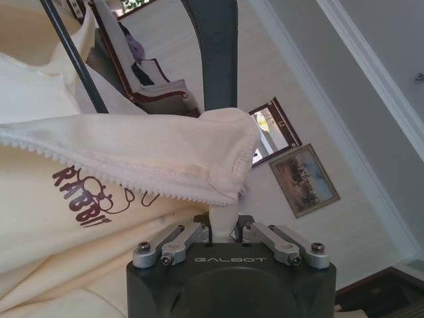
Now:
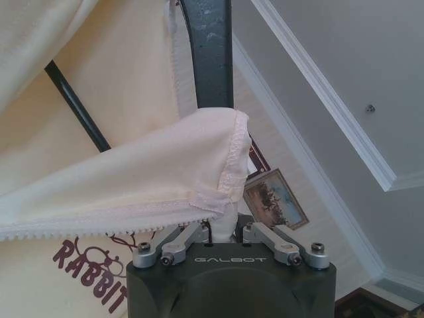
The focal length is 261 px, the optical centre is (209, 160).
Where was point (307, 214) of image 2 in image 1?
[338, 192]
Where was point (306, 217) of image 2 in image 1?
[337, 194]
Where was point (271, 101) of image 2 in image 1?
[305, 74]
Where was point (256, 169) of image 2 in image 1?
[287, 144]
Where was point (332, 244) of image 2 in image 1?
[363, 222]
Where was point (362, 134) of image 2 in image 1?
[407, 107]
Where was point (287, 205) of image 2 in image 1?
[318, 181]
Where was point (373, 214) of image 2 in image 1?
[412, 193]
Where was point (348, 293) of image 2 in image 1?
[378, 271]
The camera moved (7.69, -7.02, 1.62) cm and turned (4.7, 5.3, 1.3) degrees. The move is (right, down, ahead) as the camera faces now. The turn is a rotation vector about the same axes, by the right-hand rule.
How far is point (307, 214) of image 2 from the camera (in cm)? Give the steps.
In image 1: (338, 192)
Lens distortion: small
Without the rotation = (338, 192) rotated by (-4.7, -5.3, -1.3) degrees = (312, 210)
Shift in x = 312 − 307 = 5 px, too small to triangulate
Depth ≈ 343.2 cm
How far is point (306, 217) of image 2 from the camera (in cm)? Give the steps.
In image 1: (337, 194)
Lens distortion: small
Without the rotation = (337, 194) rotated by (-4.7, -5.3, -1.3) degrees = (311, 212)
Shift in x = 311 − 306 = 5 px, too small to triangulate
Depth ≈ 341.5 cm
